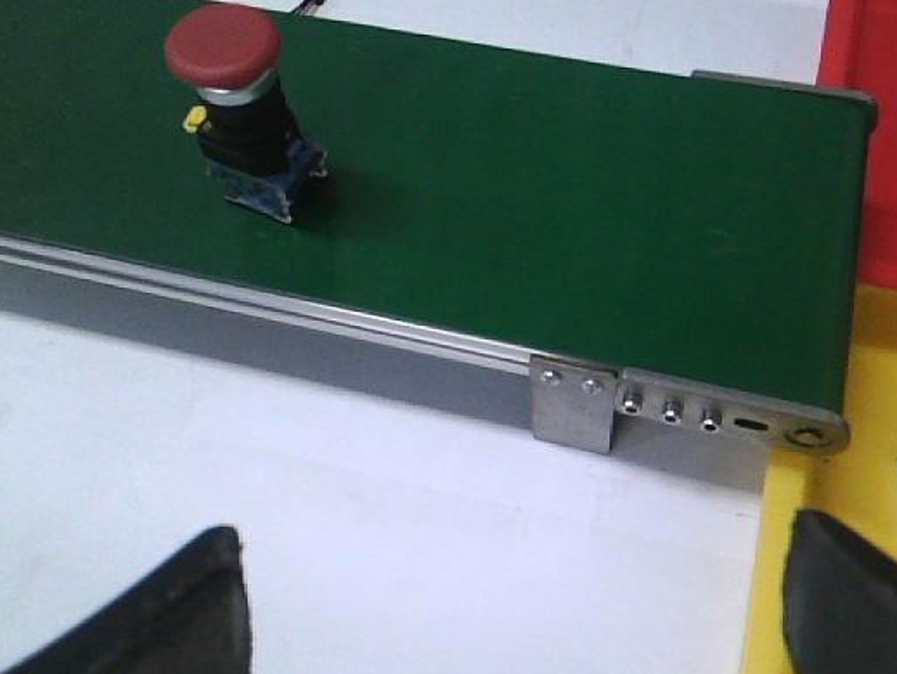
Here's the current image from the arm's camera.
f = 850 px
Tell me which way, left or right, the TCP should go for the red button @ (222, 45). Left.
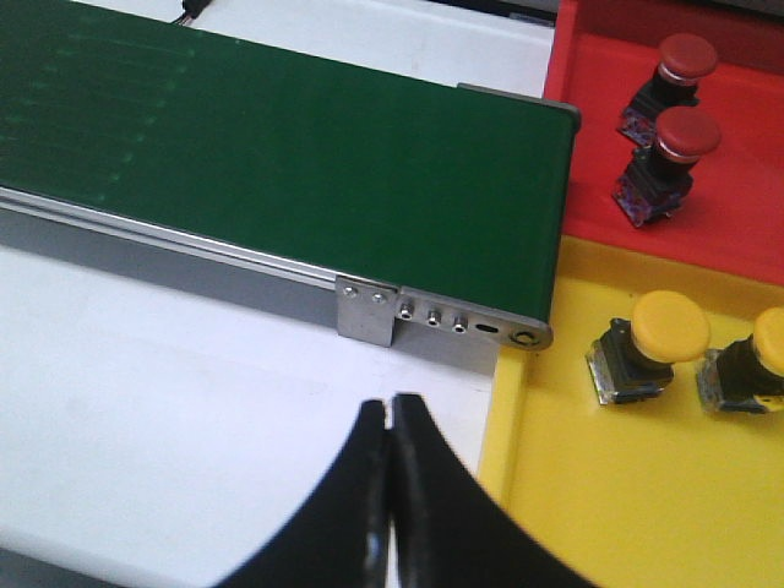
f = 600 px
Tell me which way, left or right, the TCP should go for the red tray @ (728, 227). Right.
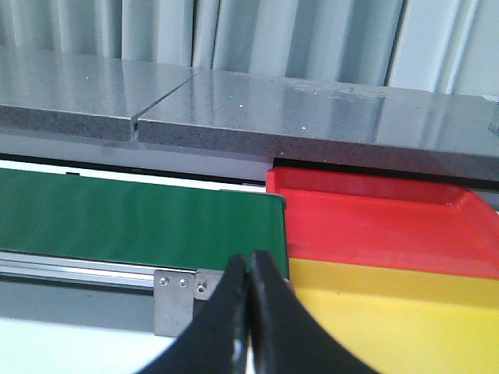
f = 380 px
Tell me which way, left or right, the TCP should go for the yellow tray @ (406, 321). Right.
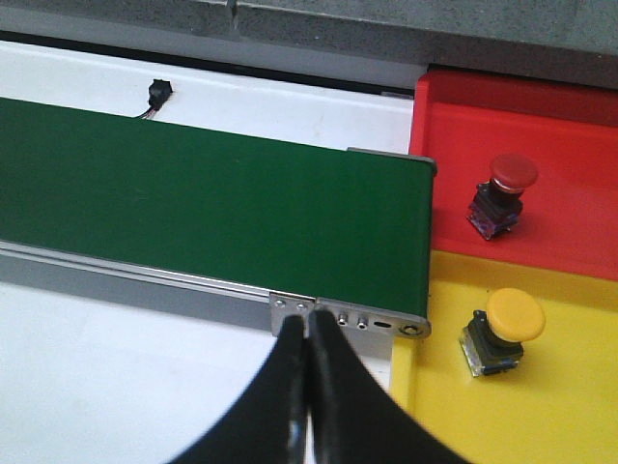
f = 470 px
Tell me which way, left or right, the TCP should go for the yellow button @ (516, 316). Right.
